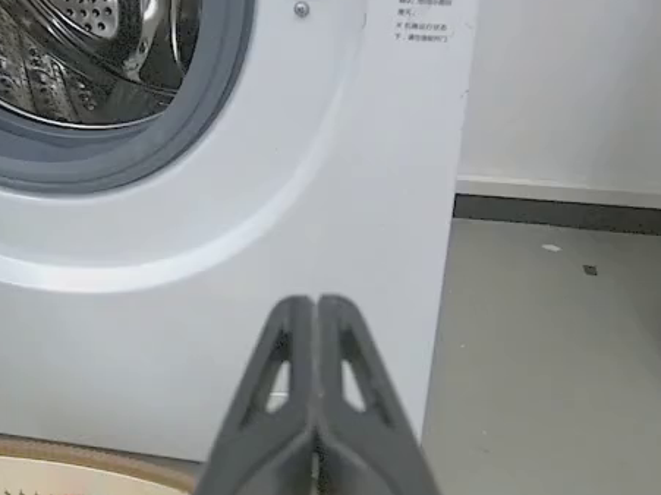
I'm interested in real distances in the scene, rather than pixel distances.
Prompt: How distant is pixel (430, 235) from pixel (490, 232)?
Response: 592mm

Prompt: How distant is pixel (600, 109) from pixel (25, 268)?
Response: 727mm

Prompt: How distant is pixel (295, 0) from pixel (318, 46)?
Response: 30mm

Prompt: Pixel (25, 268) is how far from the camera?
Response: 580mm

